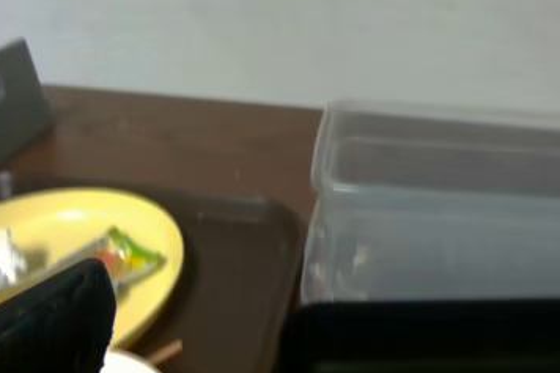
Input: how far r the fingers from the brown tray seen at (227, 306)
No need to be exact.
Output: 0.27 meters.
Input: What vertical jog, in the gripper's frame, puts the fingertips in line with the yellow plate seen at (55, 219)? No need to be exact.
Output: Down 0.16 meters.
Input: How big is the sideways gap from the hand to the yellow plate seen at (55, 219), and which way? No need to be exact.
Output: Left 0.23 meters.
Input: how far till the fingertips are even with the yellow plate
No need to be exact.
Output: 0.25 meters.
